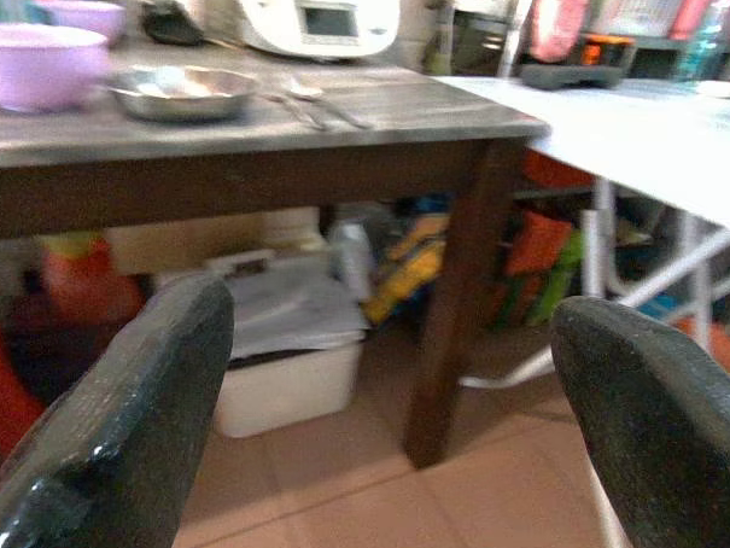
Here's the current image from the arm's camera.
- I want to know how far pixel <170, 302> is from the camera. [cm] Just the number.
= 8.2
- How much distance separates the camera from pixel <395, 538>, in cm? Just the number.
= 90.6
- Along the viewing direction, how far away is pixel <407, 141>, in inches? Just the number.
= 22.3
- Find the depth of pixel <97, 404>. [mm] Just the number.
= 60
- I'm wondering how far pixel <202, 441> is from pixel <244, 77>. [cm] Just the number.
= 56.8
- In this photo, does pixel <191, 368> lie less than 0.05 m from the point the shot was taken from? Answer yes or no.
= No.
